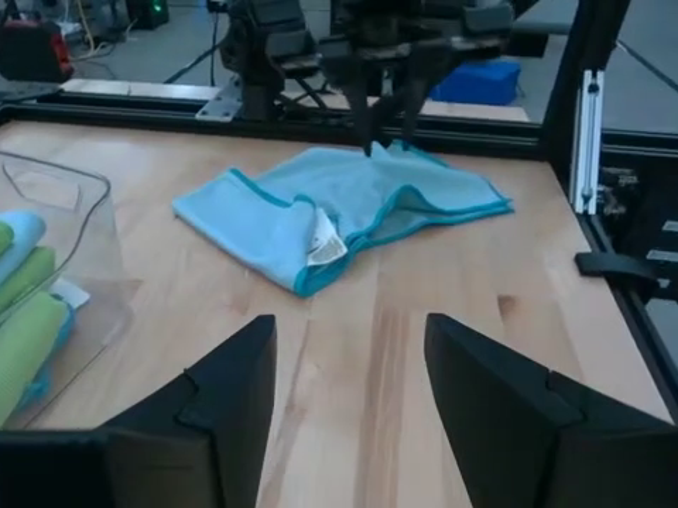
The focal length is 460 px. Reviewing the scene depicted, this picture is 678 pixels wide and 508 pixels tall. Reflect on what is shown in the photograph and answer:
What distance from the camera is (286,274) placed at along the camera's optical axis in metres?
0.359

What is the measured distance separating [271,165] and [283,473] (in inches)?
14.46

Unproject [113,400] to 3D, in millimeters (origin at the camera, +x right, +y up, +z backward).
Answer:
(-142, -92, -278)

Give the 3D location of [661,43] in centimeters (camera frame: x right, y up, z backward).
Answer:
(265.8, 174.4, -392.0)

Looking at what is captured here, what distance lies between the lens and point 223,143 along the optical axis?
0.581 m

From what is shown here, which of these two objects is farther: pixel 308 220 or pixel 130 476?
pixel 308 220

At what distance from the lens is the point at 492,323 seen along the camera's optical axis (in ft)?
1.135

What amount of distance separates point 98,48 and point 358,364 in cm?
436.8

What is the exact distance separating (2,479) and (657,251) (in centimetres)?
70.6

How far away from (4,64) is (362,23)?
3.648m

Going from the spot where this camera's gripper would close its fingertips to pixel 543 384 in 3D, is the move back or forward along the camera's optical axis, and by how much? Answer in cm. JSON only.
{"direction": "back", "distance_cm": 3.8}

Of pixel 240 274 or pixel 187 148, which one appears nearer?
pixel 240 274

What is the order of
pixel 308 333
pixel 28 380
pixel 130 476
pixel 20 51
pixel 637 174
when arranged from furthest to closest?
pixel 20 51 → pixel 637 174 → pixel 308 333 → pixel 28 380 → pixel 130 476

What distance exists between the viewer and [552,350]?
0.327 m

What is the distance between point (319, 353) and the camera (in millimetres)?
316

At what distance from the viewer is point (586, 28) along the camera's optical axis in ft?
1.543

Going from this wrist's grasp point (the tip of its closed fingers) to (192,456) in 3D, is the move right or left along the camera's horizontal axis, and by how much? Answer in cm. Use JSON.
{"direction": "left", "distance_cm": 2.0}

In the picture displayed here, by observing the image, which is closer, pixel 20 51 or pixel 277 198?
pixel 277 198

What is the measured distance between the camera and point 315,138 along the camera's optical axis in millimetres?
585

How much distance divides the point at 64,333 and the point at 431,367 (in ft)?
0.978

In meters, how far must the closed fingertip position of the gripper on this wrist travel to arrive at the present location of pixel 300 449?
0.178

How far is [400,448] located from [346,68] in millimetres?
268

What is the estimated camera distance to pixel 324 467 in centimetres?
25.1

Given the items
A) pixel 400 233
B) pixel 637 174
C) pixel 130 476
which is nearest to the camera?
pixel 130 476

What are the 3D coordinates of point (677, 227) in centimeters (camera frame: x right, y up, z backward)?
(40.9, 3.2, -57.4)

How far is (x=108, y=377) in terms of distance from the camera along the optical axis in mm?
291

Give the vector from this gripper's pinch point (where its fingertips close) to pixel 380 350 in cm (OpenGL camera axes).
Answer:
(2.5, -4.7, -21.0)
